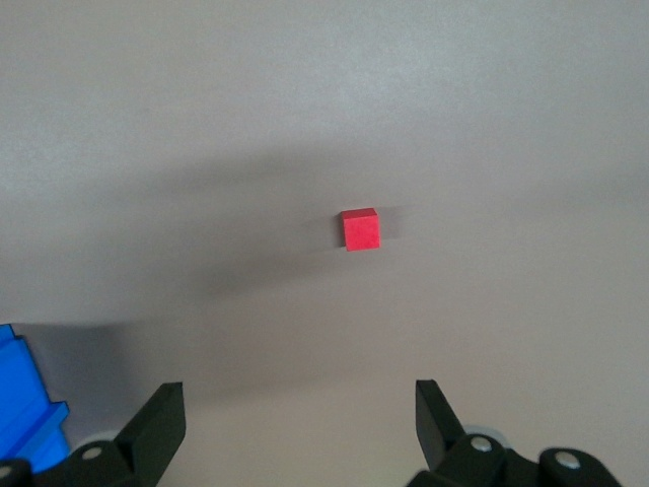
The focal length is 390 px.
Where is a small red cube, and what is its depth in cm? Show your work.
Location: (361, 228)
Opposite edges: (359, 209), (364, 249)
Size in pixels = √((364 - 359)² + (249 - 209)²) = 40 px
Physical size ≈ 4.3 cm
Depth = focal length × physical size / size in pixels = 390 × 4.3 / 40 = 41.9 cm
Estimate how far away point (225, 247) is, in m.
0.437
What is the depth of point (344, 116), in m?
0.397
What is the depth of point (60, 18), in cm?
36.4
